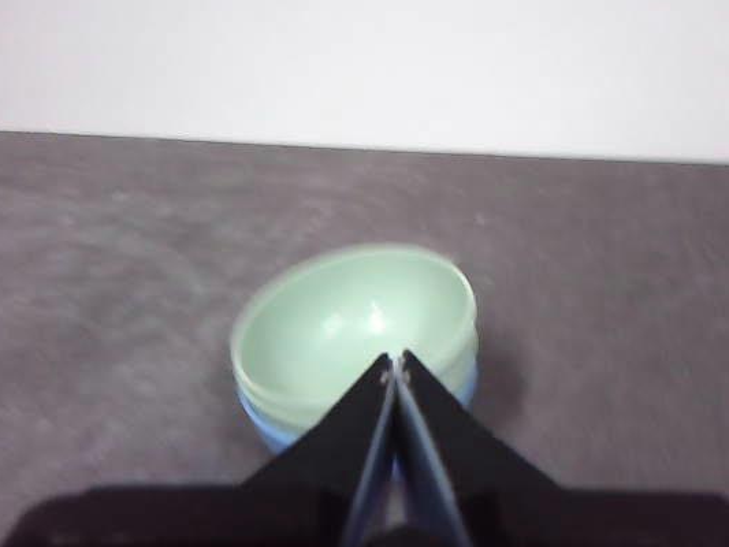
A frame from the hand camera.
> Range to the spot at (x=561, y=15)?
Around 65.6 cm
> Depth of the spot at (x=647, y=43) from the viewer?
Around 64.4 cm
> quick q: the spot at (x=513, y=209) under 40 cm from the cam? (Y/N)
N
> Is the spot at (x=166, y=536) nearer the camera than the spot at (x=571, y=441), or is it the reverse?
The spot at (x=166, y=536)
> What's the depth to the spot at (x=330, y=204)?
Around 67.8 cm
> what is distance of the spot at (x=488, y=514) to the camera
Around 6.3 cm
